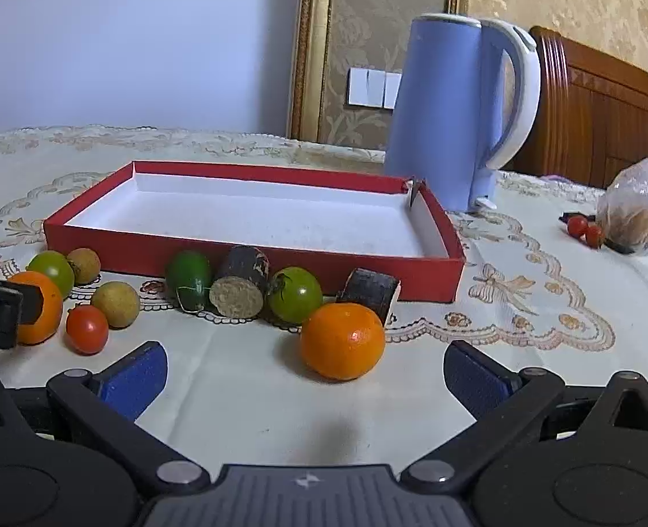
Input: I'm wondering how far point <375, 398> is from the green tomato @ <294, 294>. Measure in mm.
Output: Approximately 77 millimeters.
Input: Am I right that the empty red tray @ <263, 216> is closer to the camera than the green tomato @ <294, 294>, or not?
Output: No
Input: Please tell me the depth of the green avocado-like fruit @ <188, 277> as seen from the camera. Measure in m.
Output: Looks like 0.258 meters.
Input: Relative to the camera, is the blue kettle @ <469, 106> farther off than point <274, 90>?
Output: No
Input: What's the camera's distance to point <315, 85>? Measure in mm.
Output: Roughly 934 millimeters.
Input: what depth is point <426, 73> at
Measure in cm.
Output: Point <426, 73> sits about 44.8 centimeters away.
